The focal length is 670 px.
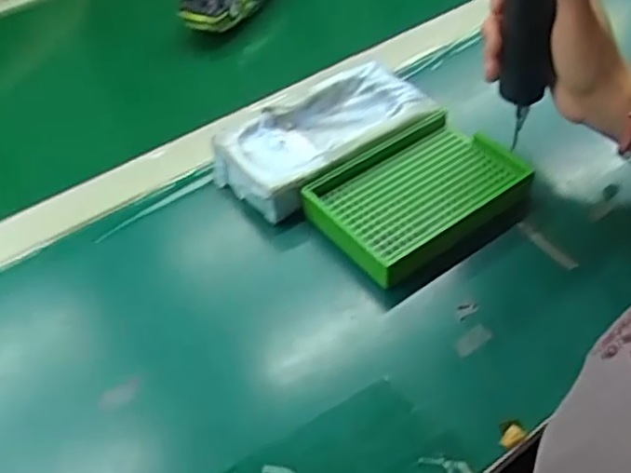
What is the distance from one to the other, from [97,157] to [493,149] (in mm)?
980

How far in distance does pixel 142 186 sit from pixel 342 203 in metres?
0.164

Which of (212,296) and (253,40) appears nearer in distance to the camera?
(212,296)

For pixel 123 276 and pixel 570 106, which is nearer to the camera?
pixel 570 106

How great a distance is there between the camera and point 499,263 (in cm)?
43.8

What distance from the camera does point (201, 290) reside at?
0.586 m

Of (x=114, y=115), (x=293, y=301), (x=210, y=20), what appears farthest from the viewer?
(x=114, y=115)

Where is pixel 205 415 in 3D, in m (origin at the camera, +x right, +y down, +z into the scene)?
(-0.112, 0.182, 0.685)

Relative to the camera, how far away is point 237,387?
686 mm

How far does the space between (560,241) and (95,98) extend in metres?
0.845

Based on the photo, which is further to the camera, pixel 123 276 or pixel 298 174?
pixel 123 276

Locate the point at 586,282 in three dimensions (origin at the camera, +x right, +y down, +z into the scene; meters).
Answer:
(0.172, 0.029, 0.428)

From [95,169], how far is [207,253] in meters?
0.859

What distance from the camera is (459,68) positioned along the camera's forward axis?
0.584 m

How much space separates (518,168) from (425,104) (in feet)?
0.272

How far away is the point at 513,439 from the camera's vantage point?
36.0 centimetres

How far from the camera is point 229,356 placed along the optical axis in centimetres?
65.8

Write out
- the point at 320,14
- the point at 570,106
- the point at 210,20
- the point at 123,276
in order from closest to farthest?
the point at 570,106 → the point at 123,276 → the point at 210,20 → the point at 320,14

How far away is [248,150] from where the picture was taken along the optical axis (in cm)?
47.8

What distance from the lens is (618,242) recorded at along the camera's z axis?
0.448 m

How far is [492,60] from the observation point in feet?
1.494

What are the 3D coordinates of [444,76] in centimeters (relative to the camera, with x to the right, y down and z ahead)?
(11.1, -13.7, 58.0)

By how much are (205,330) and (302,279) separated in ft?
0.344
